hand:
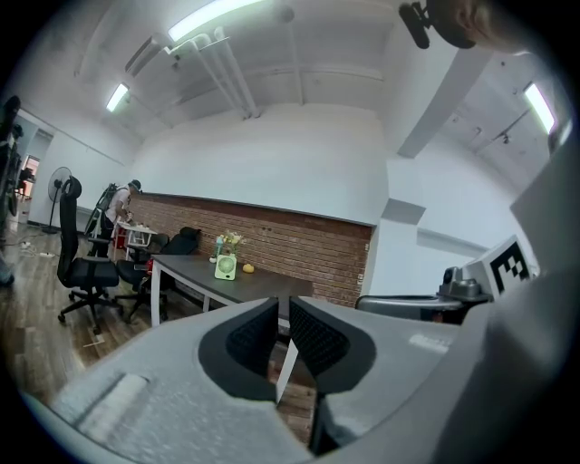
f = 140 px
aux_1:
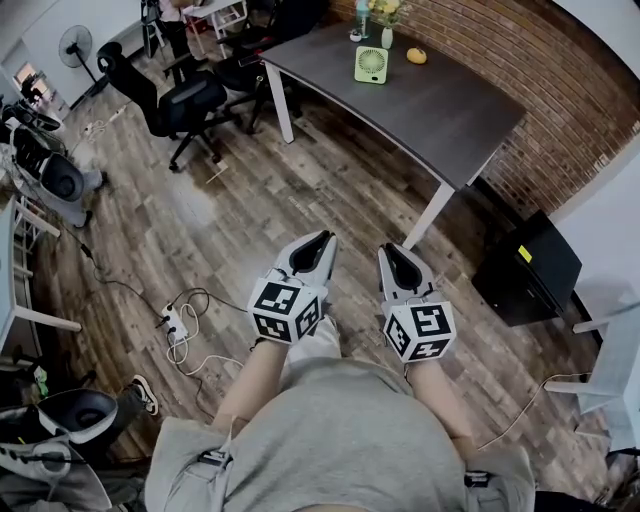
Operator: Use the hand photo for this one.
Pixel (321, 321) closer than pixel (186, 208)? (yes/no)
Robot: yes
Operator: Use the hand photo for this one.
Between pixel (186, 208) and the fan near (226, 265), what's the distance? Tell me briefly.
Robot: As the crow flies, pixel (186, 208) to the fan near (226, 265) is 5.1ft.
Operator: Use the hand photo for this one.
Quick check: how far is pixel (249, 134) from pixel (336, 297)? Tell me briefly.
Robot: distance from pixel (249, 134) to pixel (336, 297) is roughly 7.5ft
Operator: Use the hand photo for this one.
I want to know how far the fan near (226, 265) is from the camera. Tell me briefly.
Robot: The fan near (226, 265) has a depth from the camera of 2.9ft.
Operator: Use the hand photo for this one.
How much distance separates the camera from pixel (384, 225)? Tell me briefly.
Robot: Pixel (384, 225) is at a depth of 3.6ft.
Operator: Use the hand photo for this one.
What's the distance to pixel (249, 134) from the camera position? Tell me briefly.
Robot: The camera sees pixel (249, 134) at a depth of 5.4ft.
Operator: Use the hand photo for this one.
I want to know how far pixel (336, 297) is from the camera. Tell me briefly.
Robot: Pixel (336, 297) lies at roughly 4.1ft from the camera.
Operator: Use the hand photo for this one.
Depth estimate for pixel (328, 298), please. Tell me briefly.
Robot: From where the picture was taken, pixel (328, 298) is about 4.2ft away.
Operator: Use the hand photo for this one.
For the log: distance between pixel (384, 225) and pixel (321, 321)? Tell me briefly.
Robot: Pixel (384, 225) and pixel (321, 321) sit about 4.5ft from each other.
